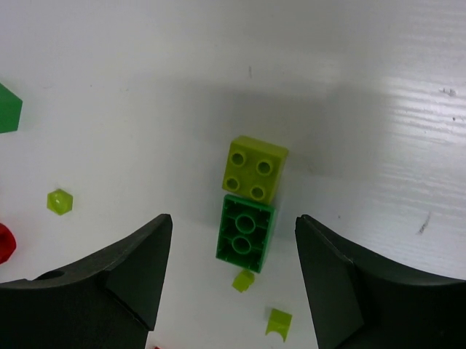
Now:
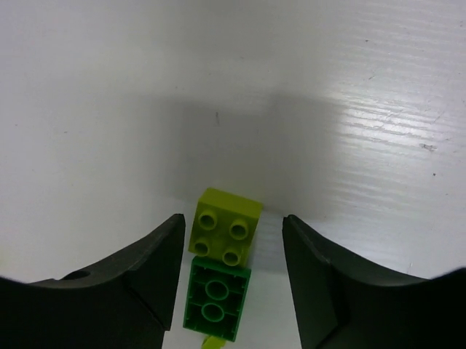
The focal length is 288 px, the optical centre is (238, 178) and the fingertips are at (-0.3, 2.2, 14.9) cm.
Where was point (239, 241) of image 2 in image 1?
[265, 177]
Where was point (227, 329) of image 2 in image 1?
[253, 261]
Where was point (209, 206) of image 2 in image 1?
[240, 146]
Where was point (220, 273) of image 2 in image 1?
[248, 207]
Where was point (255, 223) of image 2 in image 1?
[279, 161]
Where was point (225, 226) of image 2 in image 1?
[253, 163]
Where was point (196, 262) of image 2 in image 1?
[227, 197]
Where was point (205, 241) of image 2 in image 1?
[236, 176]
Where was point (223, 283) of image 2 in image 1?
[251, 217]
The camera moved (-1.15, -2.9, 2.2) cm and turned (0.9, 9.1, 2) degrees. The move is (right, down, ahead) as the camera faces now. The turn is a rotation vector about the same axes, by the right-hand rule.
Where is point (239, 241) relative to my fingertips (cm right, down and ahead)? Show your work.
In image 1: (265, 177)
Lens distortion: small
Without the rotation = (265, 177) rotated by (-0.9, -9.1, -2) degrees = (219, 181)
Disparity in y = 181 - 241 = -60 px
Pixels from centre = 181 - 178 = 3 px
Depth = (focal length × move down - pixels from centre × move ahead) / disparity = (288 × (-2.9) - 3 × 2.2) / (-60) = (-835.2 - 6.6) / (-60) = -841.8 / (-60) = 14.0 cm
Right of the camera = (x - centre x) × depth / focal length = (239 - 238) × 14.0 / 288 = 0.0 cm
Down from the camera = (y - centre y) × depth / focal length = (241 - 178) × 14.0 / 288 = 3.1 cm
Offset = (right, down, depth) - fingertips = (0.0, 3.1, 14.0) - (-0.3, 2.2, 14.9) = (0.3, 0.9, -0.9) cm
Between the fingers? yes
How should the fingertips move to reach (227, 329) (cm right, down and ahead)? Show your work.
In image 1: (253, 261)
Lens distortion: small
Without the rotation = (253, 261) rotated by (-0.9, -9.1, -2) degrees = (210, 266)
Disparity in y = 266 - 329 = -63 px
Pixels from centre = 266 - 178 = 88 px
Depth = (focal length × move down - pixels from centre × move ahead) / disparity = (288 × (-2.9) - 88 × 2.2) / (-63) = (-835.2 - 193.6) / (-63) = -1028.8 / (-63) = 16.3 cm
Right of the camera ≈ -0.6 cm
Down from the camera ≈ 8.7 cm
Offset = (right, down, depth) - fingertips = (-0.6, 8.7, 16.3) - (-0.3, 2.2, 14.9) = (-0.3, 6.5, 1.4) cm
Between the fingers? no
